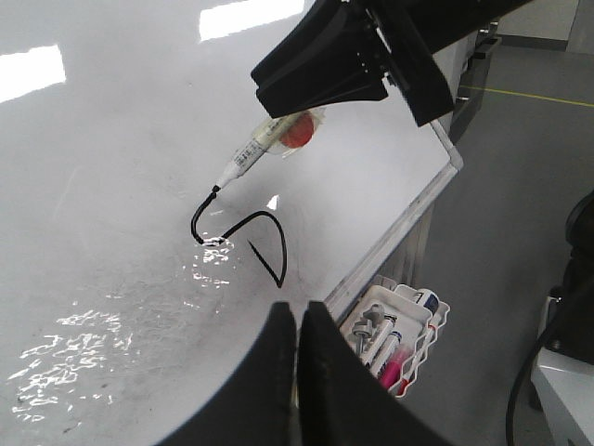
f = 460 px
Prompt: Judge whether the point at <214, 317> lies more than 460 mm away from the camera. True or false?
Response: False

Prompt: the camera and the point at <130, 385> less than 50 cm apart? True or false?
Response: True

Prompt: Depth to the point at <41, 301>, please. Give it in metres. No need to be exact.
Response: 0.24

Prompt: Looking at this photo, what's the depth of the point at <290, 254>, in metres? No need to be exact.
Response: 0.37

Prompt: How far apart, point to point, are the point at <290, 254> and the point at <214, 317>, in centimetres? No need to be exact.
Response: 9

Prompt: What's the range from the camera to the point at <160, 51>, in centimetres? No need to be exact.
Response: 35

